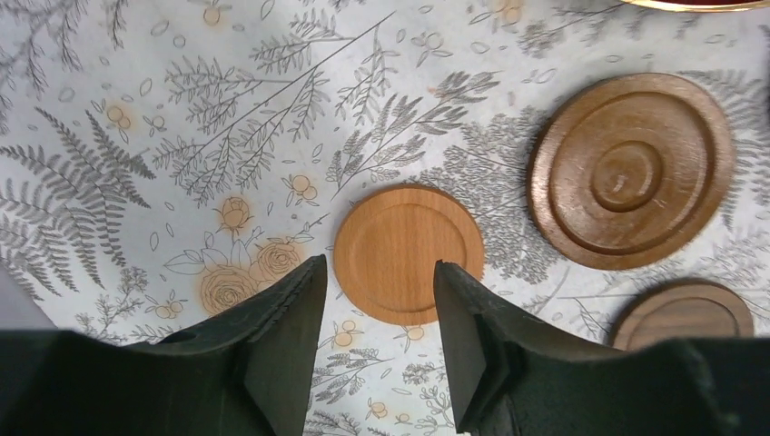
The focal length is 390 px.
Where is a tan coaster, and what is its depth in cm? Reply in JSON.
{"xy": [408, 229], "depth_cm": 22.8}
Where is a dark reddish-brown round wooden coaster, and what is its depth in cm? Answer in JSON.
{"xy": [632, 163], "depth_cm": 21.5}
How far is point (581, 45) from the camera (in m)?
0.20
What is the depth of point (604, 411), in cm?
4.3
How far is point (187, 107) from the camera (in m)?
0.21
